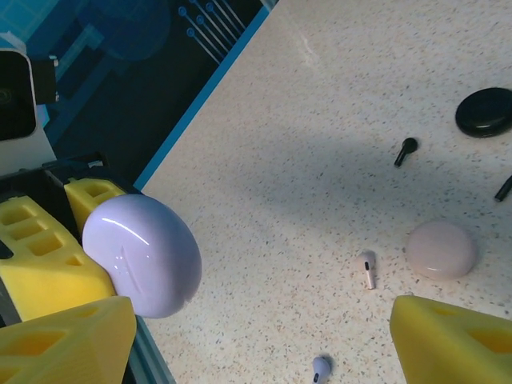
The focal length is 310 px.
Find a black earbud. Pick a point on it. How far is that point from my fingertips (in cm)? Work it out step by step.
Where the fingertips would meet: pixel (261, 311), depth ≈ 9.3 cm
Black earbud: pixel (406, 150), depth ≈ 31.5 cm
Ahead = object depth - fingertip depth = 31.5 - 9.3 = 22.2 cm
Right of the fingertips ≈ 14.9 cm
Down from the fingertips ≈ -8.0 cm
Straight-line distance = sqrt(ahead^2 + right^2 + down^2) = sqrt(22.2^2 + 14.9^2 + (-8.0)^2) = 27.9 cm
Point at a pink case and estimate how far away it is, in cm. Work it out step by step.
Location: (442, 250)
Opposite edges: (434, 220), (449, 279)
Size in the image = sqrt((449 - 434)^2 + (279 - 220)^2) = 61 px
Real size ≈ 4.8 cm
Depth = focal length * real size / size in the image = 310 * 4.8 / 61 = 24.4 cm
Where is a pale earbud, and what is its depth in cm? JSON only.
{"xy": [368, 269], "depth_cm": 27.5}
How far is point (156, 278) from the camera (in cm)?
10.5
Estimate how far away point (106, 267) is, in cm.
11.3
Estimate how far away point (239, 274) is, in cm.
38.0
